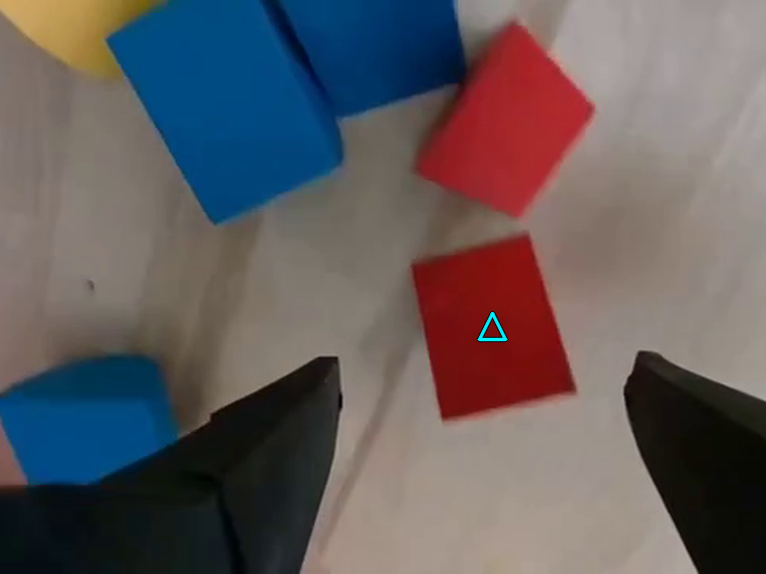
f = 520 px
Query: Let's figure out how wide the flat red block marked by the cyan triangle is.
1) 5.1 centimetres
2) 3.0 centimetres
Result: 2
